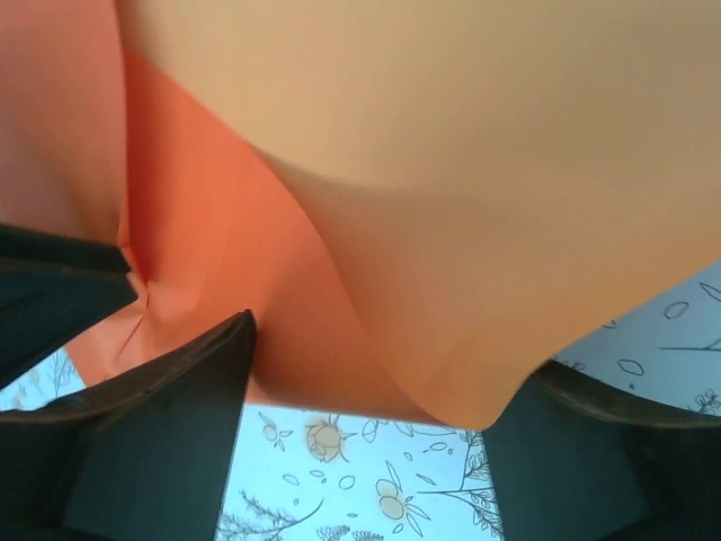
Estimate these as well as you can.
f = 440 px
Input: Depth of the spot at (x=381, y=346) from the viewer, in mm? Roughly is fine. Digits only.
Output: 162
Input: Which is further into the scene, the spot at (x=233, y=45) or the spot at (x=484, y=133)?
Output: spot at (x=233, y=45)
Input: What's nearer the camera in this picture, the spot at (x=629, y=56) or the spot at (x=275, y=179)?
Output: spot at (x=629, y=56)
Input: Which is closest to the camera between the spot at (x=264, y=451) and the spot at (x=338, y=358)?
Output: spot at (x=338, y=358)
